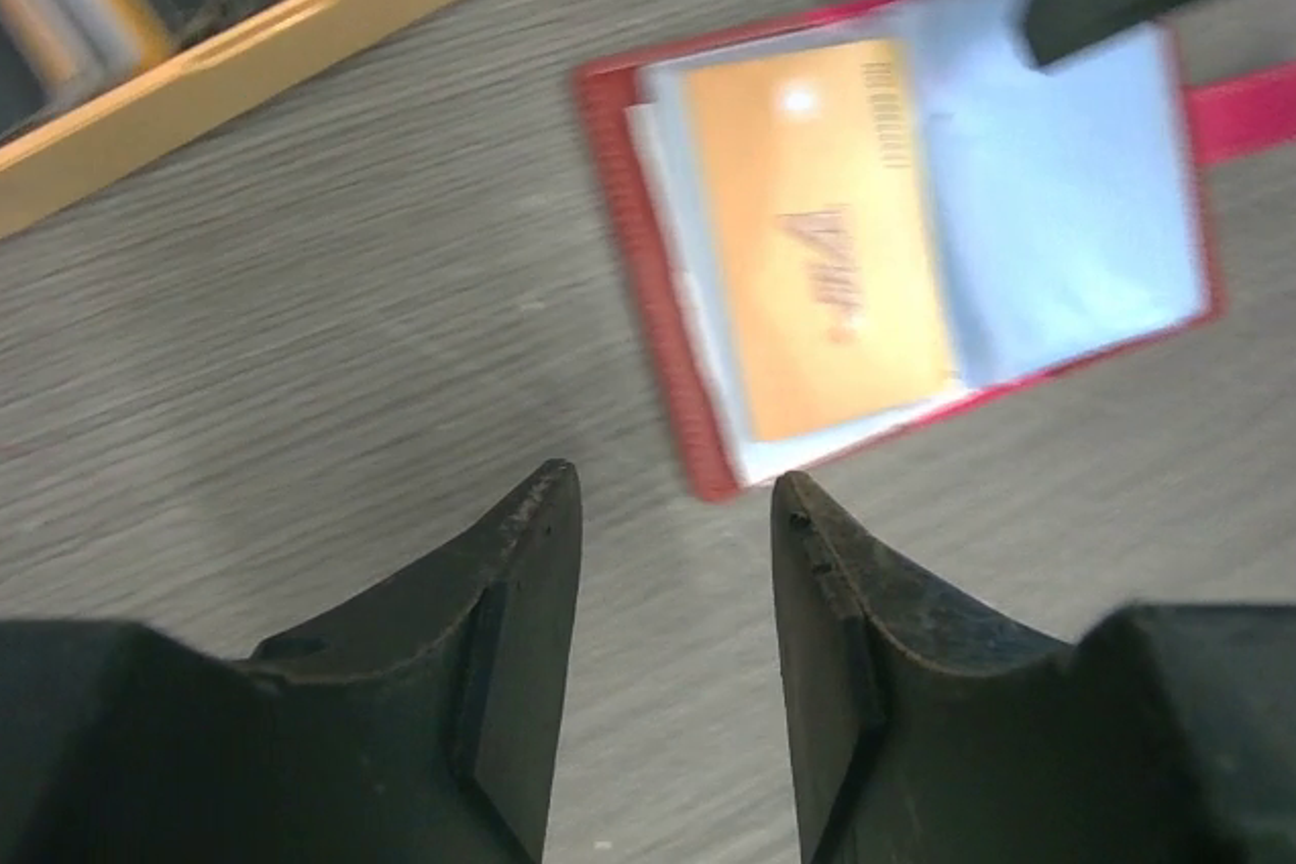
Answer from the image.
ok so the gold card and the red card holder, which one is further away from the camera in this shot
The red card holder

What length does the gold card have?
85 millimeters

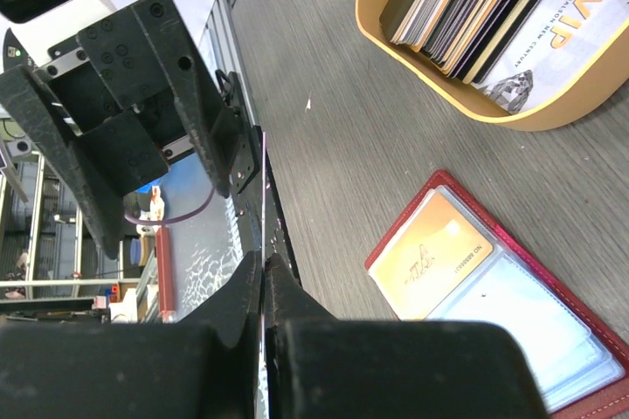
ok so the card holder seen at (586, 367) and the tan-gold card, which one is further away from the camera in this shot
The tan-gold card

